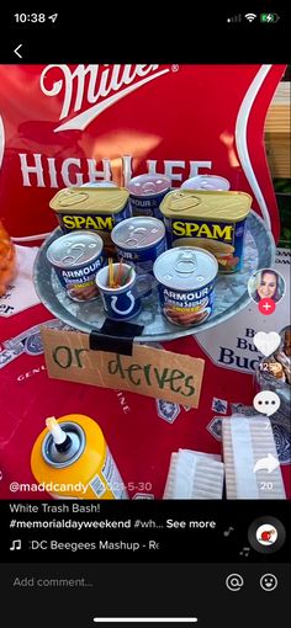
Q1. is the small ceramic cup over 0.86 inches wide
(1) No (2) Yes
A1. (2)

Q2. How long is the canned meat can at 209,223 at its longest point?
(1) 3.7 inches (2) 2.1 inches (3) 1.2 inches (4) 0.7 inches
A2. (1)

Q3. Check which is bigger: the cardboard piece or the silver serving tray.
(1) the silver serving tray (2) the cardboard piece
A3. (1)

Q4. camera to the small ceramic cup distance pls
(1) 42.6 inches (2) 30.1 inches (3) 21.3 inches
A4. (2)

